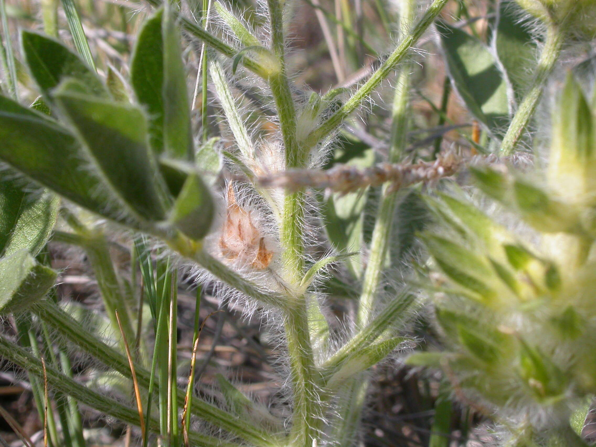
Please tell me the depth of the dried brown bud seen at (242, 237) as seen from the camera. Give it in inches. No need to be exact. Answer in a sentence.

Measured from the camera, the dried brown bud seen at (242, 237) is 7 inches away.

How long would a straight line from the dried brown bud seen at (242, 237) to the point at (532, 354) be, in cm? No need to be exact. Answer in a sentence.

As the crow flies, the dried brown bud seen at (242, 237) to the point at (532, 354) is 7 centimeters.

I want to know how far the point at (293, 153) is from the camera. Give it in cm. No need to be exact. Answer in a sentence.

In this image, the depth of the point at (293, 153) is roughly 17 centimeters.

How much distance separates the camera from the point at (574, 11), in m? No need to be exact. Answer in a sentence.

Seen from the camera, the point at (574, 11) lies at a depth of 0.19 meters.

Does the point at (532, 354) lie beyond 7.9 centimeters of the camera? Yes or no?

yes

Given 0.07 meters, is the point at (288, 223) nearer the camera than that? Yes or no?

no

